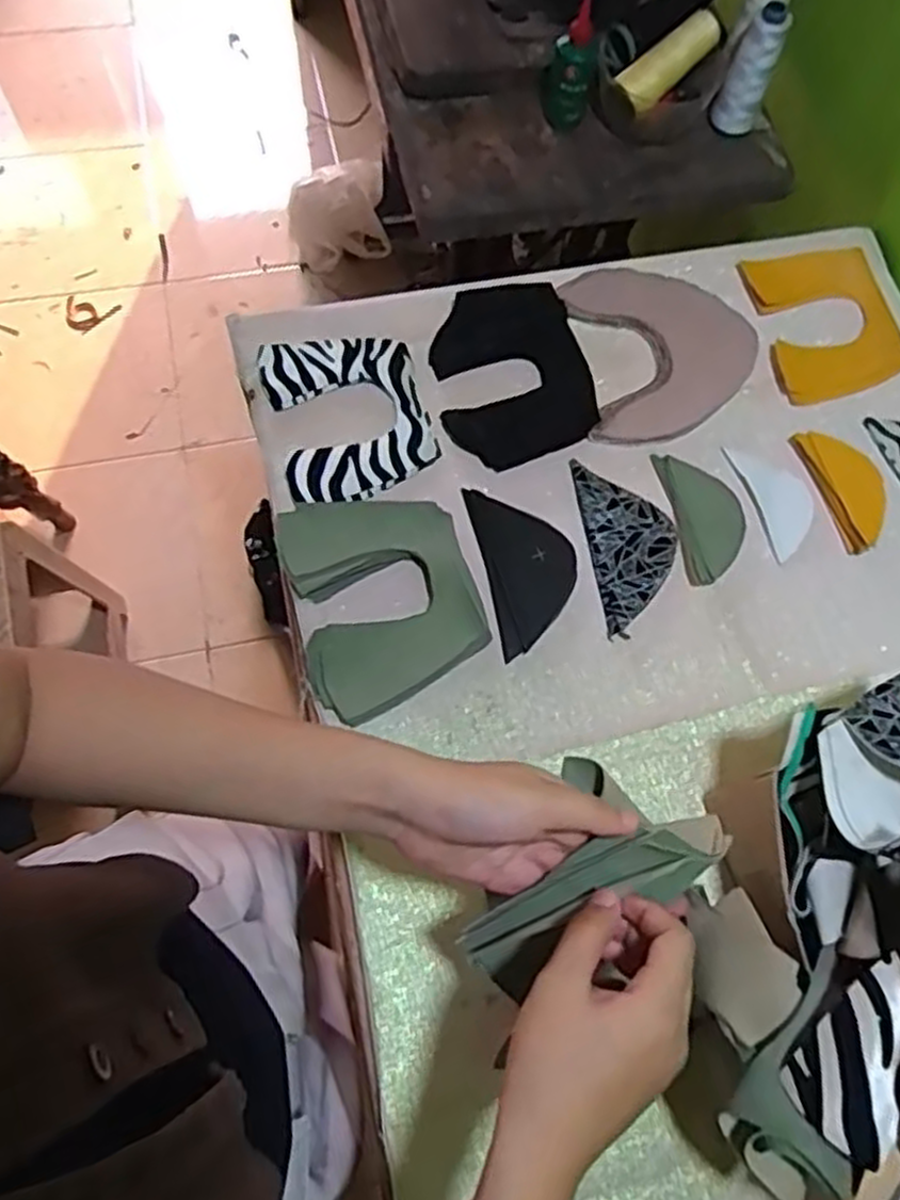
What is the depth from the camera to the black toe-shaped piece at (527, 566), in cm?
63.5
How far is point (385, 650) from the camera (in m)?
0.60
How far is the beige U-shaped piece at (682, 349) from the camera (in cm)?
70.5
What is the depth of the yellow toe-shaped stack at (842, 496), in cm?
66.6
